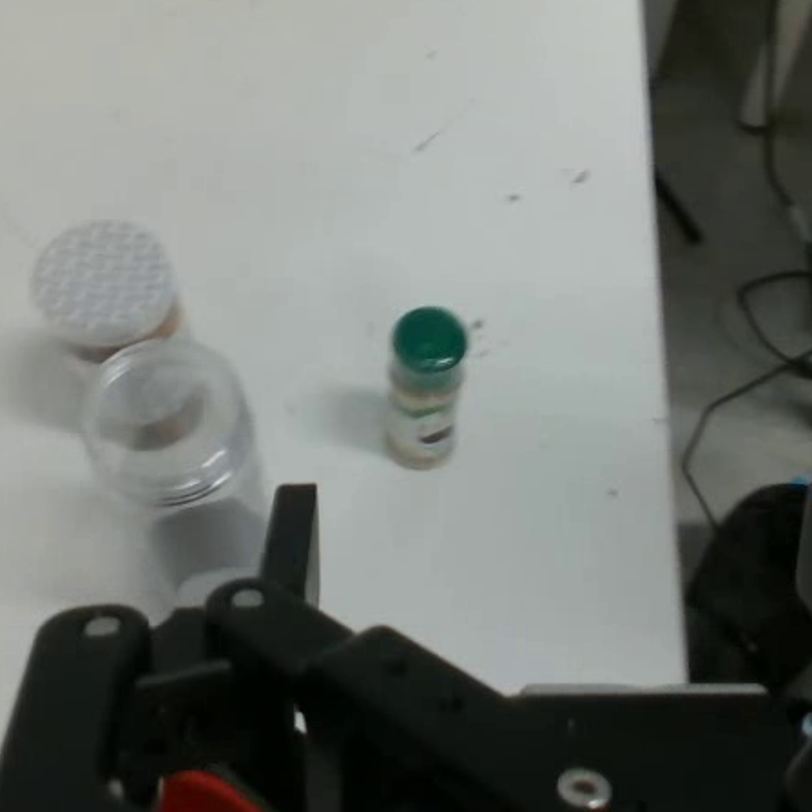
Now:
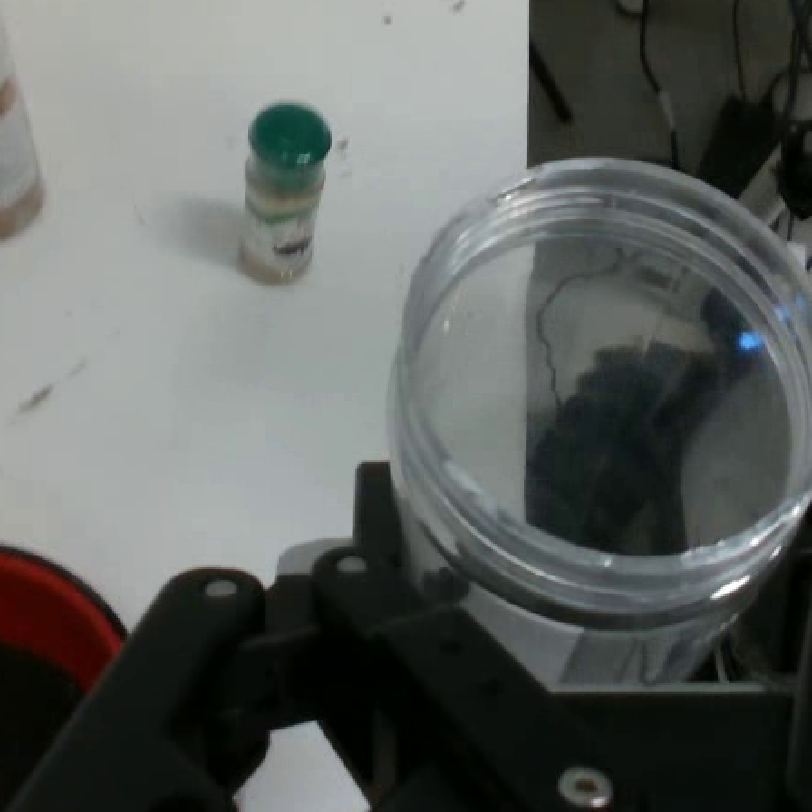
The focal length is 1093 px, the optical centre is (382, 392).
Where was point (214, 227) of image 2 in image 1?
[360, 413]
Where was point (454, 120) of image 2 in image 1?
[585, 291]
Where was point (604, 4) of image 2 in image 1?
[726, 125]
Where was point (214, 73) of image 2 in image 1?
[354, 264]
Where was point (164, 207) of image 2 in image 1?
[312, 397]
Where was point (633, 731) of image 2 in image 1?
on the gripper
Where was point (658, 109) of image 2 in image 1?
[790, 224]
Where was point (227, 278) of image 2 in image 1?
[374, 462]
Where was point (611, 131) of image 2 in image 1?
[742, 249]
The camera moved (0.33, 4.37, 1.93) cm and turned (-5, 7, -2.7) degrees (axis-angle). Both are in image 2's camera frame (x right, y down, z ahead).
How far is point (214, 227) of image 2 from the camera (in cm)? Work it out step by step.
In image 1: (360, 413)
Lens distortion: small
Without the rotation = (360, 413) rotated by (5, -7, 2.7) degrees = (226, 313)
Parallax in y = 313 - 227 = 86 px
Pixels from centre = 313 - 392 = -79 px
Depth = (focal length * move down - pixels from centre * move ahead) / parallax = (1093 * 4.37 - (-79) * 1.93) / 86 = (4776.41 - (-152.47)) / 86 = 4928.88 / 86 = 57.3 cm
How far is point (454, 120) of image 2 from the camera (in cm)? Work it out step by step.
In image 1: (585, 291)
Lens distortion: small
Without the rotation = (585, 291) rotated by (5, -7, 2.7) degrees = (457, 203)
Parallax in y = 203 - 120 = 83 px
Pixels from centre = 203 - 392 = -189 px
Depth = (focal length * move down - pixels from centre * move ahead) / parallax = (1093 * 4.37 - (-189) * 1.93) / 83 = (4776.41 - (-364.77)) / 83 = 5141.18 / 83 = 61.9 cm
